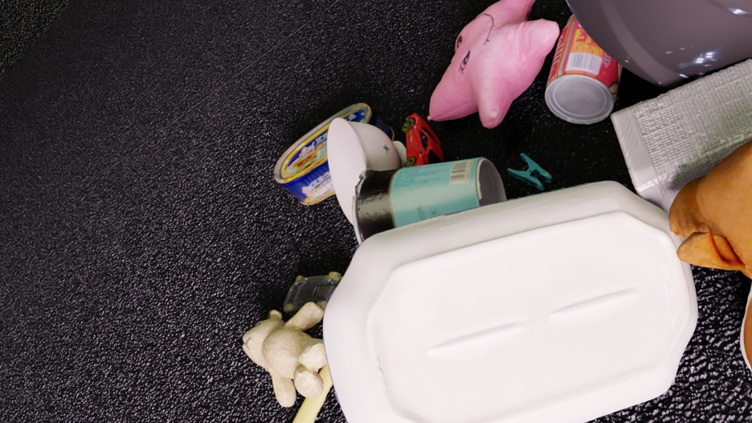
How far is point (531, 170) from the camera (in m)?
0.70
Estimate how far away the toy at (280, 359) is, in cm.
70.4
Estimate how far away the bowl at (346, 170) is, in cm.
79.3
